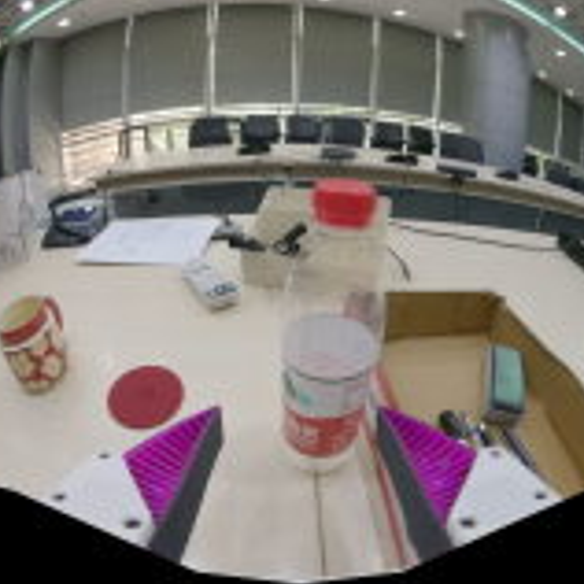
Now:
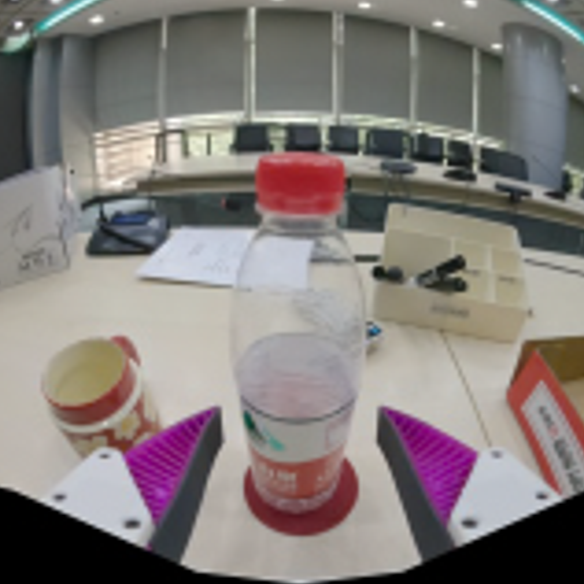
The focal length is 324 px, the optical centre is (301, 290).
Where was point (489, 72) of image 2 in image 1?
[451, 58]
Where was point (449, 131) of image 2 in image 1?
[407, 116]
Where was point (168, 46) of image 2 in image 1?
[131, 45]
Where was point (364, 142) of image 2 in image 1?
[321, 131]
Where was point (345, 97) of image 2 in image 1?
[304, 88]
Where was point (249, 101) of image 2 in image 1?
[209, 95]
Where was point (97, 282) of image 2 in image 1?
[47, 268]
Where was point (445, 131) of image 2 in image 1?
[403, 117]
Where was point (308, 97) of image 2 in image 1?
[268, 90]
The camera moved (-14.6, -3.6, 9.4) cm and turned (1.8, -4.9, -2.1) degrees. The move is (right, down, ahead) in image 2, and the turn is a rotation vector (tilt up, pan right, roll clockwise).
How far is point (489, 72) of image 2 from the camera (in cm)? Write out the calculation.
In image 1: (451, 58)
Lens distortion: too large to triangulate
Estimated depth ≈ 412.4 cm
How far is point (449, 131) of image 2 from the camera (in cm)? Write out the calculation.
In image 1: (407, 116)
Lens distortion: too large to triangulate
Estimated depth ≈ 480.5 cm
